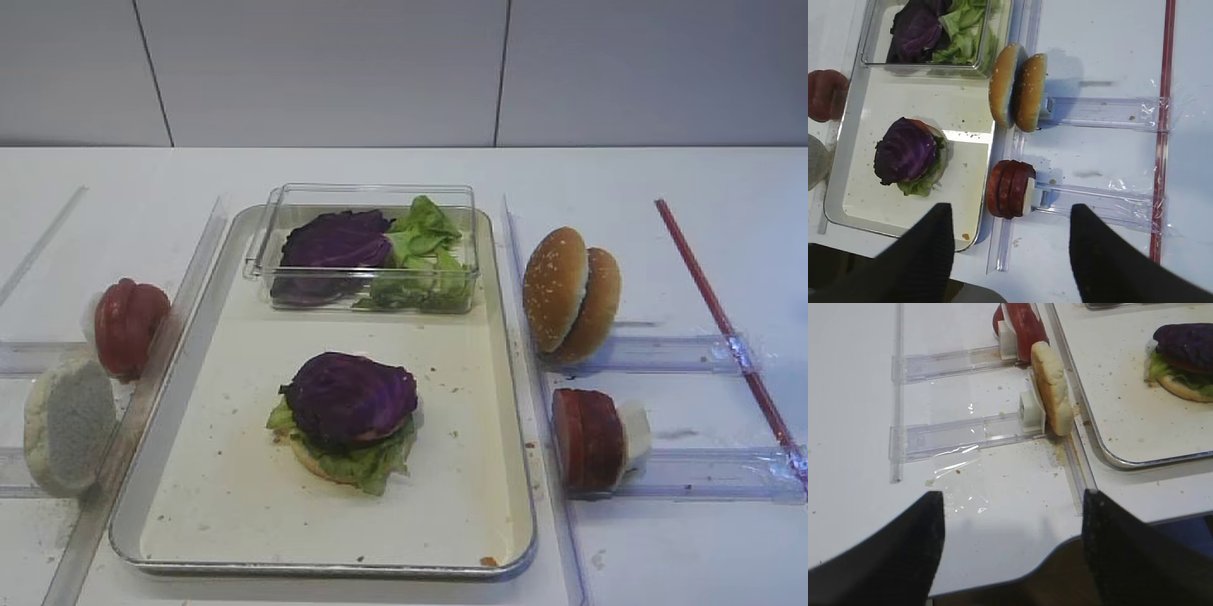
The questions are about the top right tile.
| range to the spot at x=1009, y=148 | 401 millimetres. |
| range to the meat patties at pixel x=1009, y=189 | 329 millimetres. |
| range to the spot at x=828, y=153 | 489 millimetres. |
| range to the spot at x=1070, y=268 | 351 millimetres. |
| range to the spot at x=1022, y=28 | 428 millimetres. |
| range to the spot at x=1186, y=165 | 331 millimetres. |
